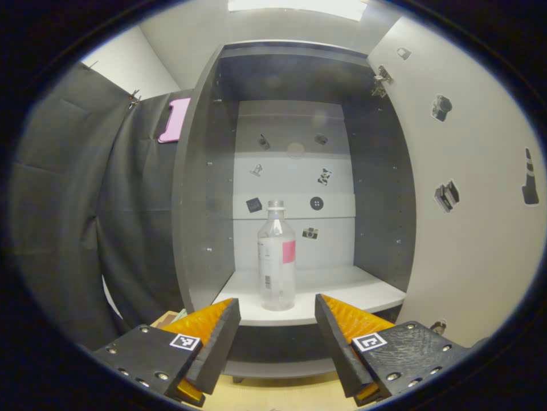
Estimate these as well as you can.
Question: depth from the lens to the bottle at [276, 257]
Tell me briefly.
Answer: 27.5 centimeters.

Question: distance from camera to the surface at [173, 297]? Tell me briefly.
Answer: 69.0 centimeters.

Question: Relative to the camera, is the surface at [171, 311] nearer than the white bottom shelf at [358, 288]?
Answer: no

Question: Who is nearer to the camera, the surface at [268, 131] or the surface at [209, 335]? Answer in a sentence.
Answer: It's the surface at [209, 335].

